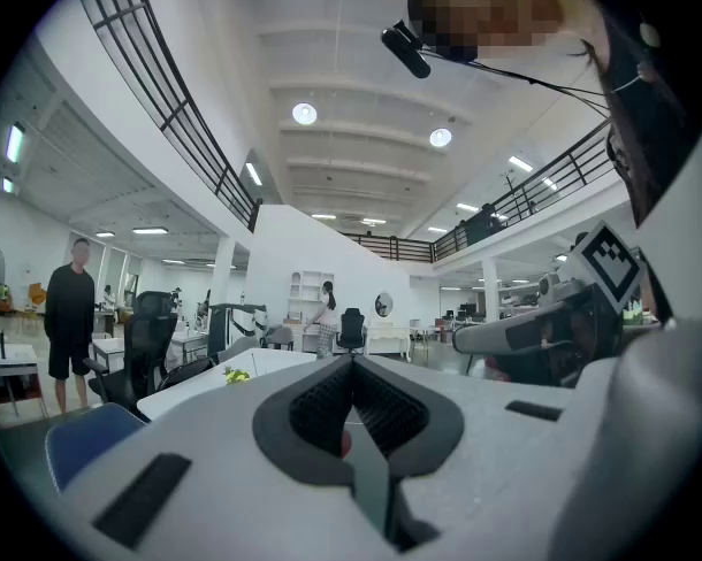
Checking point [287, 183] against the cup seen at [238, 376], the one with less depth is the cup seen at [238, 376].
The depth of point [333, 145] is 4.53 meters.
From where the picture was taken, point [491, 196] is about 5.26 meters away.
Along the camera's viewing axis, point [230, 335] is 2.23 meters out.
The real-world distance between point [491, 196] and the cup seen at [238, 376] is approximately 8.39 meters.
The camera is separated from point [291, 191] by 6.33 meters.
